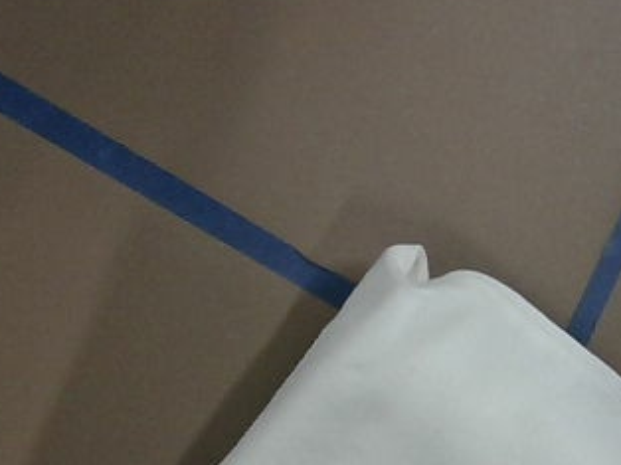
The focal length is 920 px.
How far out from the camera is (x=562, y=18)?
316 mm

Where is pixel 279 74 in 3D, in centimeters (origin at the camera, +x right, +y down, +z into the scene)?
(-0.9, -4.9, 29.1)

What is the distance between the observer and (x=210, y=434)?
28.2 centimetres

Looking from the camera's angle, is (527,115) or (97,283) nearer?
(97,283)

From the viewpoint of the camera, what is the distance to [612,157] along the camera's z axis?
12.55 inches

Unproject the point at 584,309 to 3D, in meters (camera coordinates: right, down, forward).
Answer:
(0.095, 0.027, 0.314)

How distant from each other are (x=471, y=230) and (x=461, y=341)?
0.041 m

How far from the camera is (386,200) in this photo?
0.298m

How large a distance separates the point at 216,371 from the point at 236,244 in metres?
0.039

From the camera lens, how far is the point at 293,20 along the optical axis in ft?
0.962

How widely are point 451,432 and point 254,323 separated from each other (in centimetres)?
7.1

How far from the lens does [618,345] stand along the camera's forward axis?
0.316m

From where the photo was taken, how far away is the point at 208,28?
287mm

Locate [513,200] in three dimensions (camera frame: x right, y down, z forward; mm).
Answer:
(69, -11, 309)

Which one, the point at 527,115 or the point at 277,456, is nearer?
the point at 277,456

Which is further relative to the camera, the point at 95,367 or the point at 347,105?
the point at 347,105

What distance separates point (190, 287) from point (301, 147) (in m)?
0.056

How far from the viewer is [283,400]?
27.8 cm

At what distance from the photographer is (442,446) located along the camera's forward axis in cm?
28.4

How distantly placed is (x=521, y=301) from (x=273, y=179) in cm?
8.9

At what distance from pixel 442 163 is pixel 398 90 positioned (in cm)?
2.8
